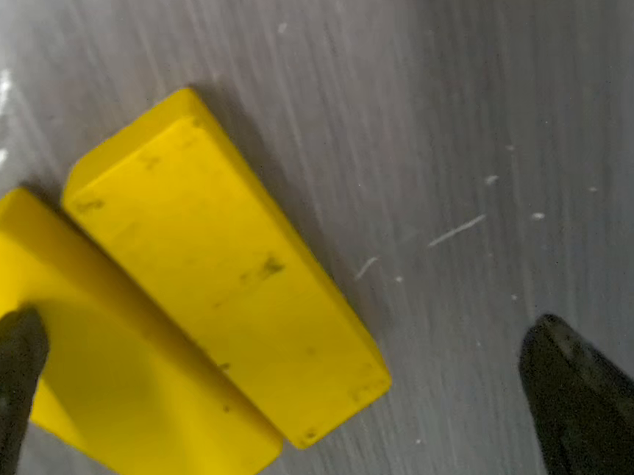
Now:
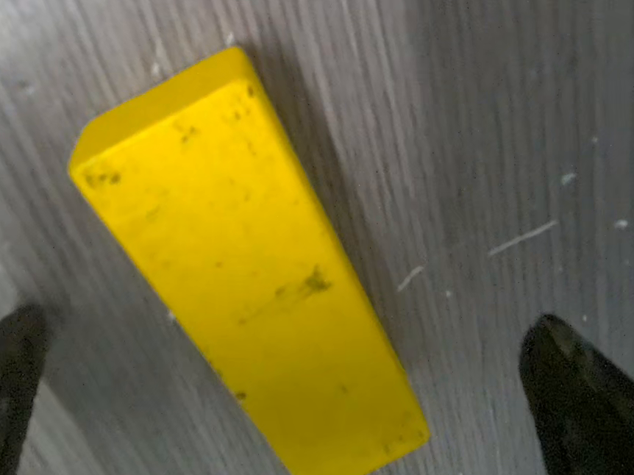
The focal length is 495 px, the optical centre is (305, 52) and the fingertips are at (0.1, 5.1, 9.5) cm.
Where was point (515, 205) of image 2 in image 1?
[450, 203]
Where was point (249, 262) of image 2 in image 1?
[215, 256]
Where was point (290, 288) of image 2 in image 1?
[251, 273]
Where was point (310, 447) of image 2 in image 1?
[290, 403]
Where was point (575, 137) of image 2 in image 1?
[494, 146]
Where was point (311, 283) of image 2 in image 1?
[268, 267]
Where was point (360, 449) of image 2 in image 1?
[333, 400]
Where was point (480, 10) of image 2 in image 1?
[412, 49]
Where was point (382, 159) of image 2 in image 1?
[340, 169]
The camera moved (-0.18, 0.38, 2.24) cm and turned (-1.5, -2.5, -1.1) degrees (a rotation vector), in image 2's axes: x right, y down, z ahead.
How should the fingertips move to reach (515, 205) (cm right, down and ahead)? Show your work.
In image 1: (450, 203)
Lens distortion: small
Without the rotation = (450, 203) rotated by (1.5, 2.5, 1.1) degrees = (470, 194)
Parallax in x = 470 - 515 = -45 px
Pixels from centre = 470 - 305 = 165 px
Depth = (focal length * move right - pixels from centre * move ahead) / parallax = (495 * (-0.18) - 165 * 2.24) / (-45) = (-89.1 - 369.6) / (-45) = -458.7 / (-45) = 10.2 cm
Right of the camera ≈ 4.4 cm
Down from the camera ≈ 2.9 cm
From the fingertips = (right, down, depth) - fingertips = (4.4, 2.9, 10.2) - (0.1, 5.1, 9.5) = (4.3, -2.2, 0.7) cm
Between the fingers? no
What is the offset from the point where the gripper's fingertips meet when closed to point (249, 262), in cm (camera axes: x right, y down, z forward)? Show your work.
In image 1: (215, 256)
Lens distortion: small, but non-square pixels can throw off triangulation
Depth ≈ 7.5 cm
Right of the camera ≈ -0.8 cm
Down from the camera ≈ 3.0 cm
From the fingertips = (right, down, depth) - fingertips = (-0.8, 3.0, 7.5) - (0.1, 5.1, 9.5) = (-0.9, -2.1, -2.0) cm
Between the fingers? no
